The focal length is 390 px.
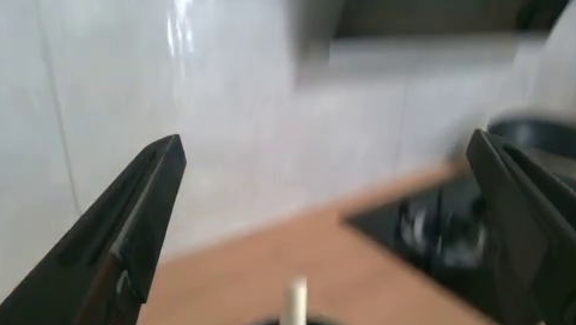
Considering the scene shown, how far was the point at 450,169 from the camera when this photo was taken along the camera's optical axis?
1173mm

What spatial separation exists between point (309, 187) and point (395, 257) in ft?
0.891

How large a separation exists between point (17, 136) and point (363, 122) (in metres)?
0.736

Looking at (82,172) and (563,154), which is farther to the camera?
(563,154)

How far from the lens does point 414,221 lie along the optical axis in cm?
92.6

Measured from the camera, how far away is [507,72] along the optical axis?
3.952ft

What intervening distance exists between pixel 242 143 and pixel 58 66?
0.353 meters

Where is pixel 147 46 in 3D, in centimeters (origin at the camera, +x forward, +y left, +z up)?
(64.2, 22.7, 18.9)

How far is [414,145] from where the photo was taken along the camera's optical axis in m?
1.112

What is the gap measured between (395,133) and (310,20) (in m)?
0.436

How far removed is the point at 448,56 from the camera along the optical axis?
1.082 meters

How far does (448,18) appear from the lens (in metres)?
0.780

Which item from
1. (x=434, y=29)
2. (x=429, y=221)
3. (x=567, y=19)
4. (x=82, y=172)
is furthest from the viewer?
(x=567, y=19)

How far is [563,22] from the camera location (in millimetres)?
1169

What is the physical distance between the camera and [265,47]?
770mm

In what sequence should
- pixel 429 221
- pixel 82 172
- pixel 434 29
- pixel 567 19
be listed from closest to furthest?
1. pixel 82 172
2. pixel 434 29
3. pixel 429 221
4. pixel 567 19

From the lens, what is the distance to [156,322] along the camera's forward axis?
62.3cm

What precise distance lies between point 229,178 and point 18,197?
36.4cm

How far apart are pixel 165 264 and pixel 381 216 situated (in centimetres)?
51.2

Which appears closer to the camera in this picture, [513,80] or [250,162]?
[250,162]

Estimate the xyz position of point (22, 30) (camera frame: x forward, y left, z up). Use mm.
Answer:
(541, 362, 180)

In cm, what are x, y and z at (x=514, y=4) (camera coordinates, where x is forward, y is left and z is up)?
(85.6, -50.8, 35.4)

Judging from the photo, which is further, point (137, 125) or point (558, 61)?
point (558, 61)
